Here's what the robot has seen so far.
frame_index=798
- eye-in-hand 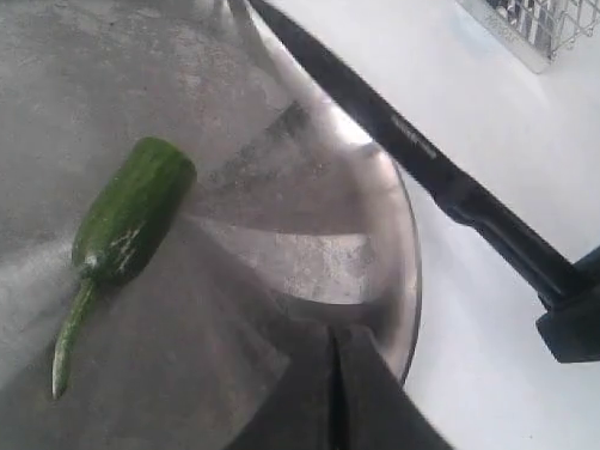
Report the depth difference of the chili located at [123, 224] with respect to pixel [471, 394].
-8.7 centimeters
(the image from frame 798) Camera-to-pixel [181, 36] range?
29.3 centimeters
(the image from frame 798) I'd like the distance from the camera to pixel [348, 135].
31.8 centimeters
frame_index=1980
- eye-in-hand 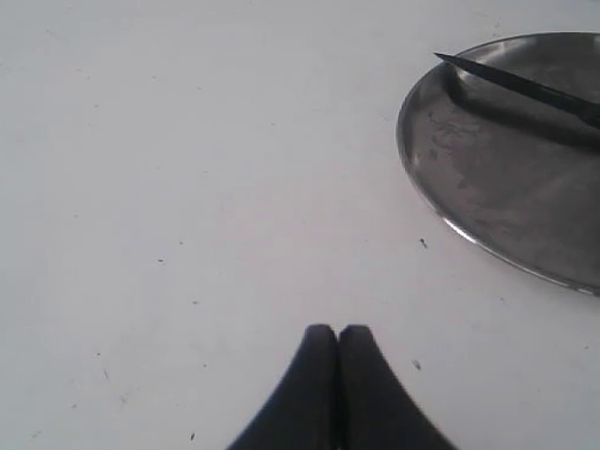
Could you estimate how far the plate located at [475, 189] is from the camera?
30.9 centimeters
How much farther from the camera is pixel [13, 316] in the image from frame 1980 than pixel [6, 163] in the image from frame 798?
4.0 centimeters
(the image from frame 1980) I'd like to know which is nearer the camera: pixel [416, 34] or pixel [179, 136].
Pixel [179, 136]
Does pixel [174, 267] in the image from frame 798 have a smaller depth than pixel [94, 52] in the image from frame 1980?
Yep
